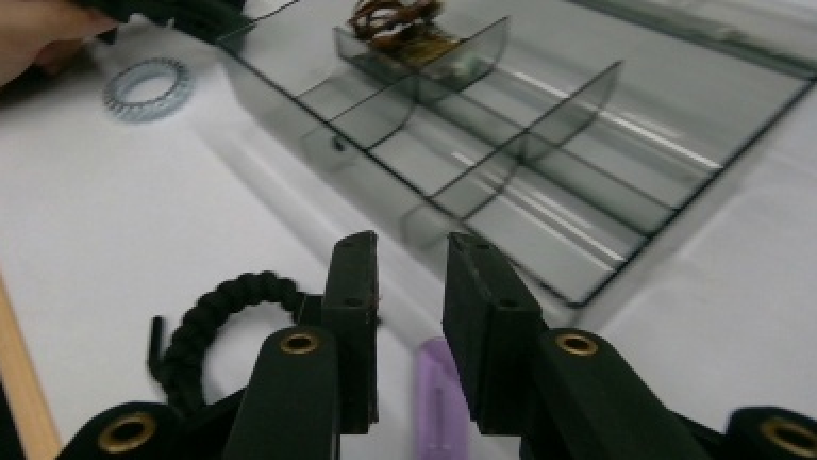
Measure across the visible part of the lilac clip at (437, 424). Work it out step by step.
Physical size ≈ 1.5 cm
Endpoints: (415, 424), (467, 424)
Apparent size = 467 - 415 = 52 px
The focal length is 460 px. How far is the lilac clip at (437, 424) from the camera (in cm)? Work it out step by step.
Distance from the camera = focal length · physical size / apparent size = 460 · 1.5 / 52 = 13.3 cm
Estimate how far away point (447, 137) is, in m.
0.206
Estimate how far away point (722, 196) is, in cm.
17.3
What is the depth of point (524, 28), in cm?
24.8
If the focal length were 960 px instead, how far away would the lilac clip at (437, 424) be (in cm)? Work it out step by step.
Distance from the camera = focal length · physical size / apparent size = 960 · 1.5 / 52 = 27.7 cm
